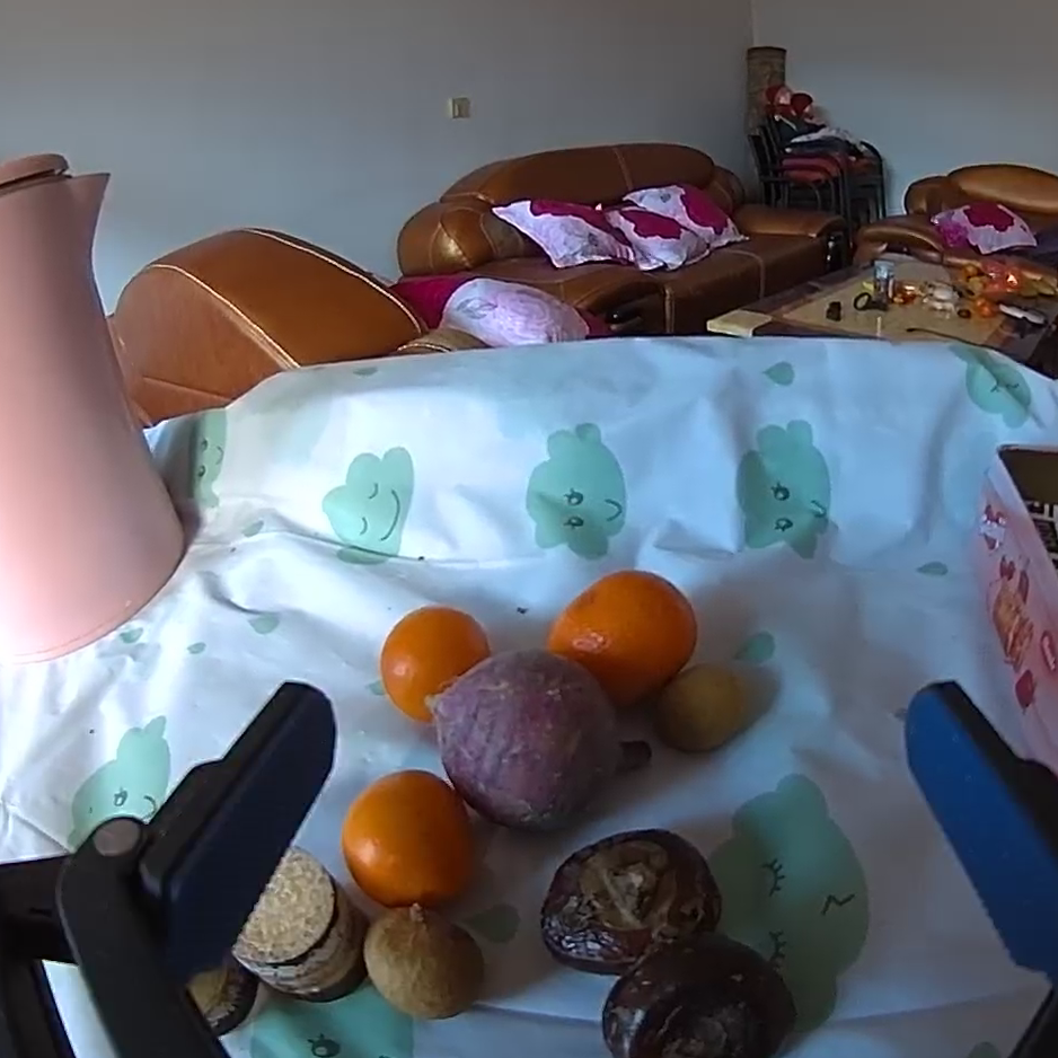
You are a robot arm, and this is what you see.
estimated depth of the small tan fruit at pixel (703, 710) (centimetres):
19.1
the pink kettle at pixel (45, 511) camera distance (centimetres):
22.6
the small tan fruit at pixel (703, 710) width (real) (centimetres):
2.9
est. distance the small tan fruit at pixel (703, 710) to the pink kettle at pixel (45, 511) (centimetres):
28.2
